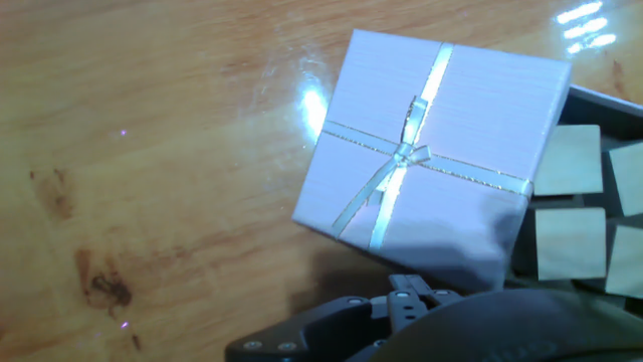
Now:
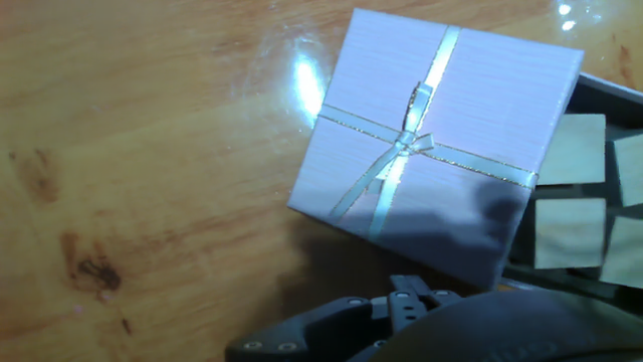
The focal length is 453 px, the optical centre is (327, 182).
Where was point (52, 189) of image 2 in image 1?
[68, 207]
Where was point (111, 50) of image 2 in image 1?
[125, 75]
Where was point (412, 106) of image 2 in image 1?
[409, 119]
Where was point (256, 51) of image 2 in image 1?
[262, 73]
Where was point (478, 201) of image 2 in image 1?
[476, 210]
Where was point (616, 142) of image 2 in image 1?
[611, 152]
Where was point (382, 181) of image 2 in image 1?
[382, 192]
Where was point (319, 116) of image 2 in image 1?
[322, 131]
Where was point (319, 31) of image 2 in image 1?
[322, 52]
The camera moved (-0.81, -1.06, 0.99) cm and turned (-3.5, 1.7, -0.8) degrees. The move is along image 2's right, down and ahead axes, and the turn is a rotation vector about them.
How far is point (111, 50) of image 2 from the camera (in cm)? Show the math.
In image 1: (125, 75)
Lens distortion: small
Without the rotation = (125, 75) rotated by (3.5, -1.7, 0.8) degrees = (107, 41)
Shift in y = 41 − 50 = -9 px, too small to triangulate
Depth by eye ≈ 34.6 cm
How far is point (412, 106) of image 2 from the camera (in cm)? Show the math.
In image 1: (409, 119)
Lens distortion: small
Without the rotation = (409, 119) rotated by (3.5, -1.7, 0.8) degrees = (397, 92)
Shift in x = 397 − 412 = -15 px
Pixels from centre = 397 − 327 = 70 px
Depth = (focal length × move right − pixels from centre × move ahead) / shift = (453 × (-0.81) − 70 × 0.99) / (-15) = (-366.93 − 69.3) / (-15) = -436.23 / (-15) = 29.1 cm
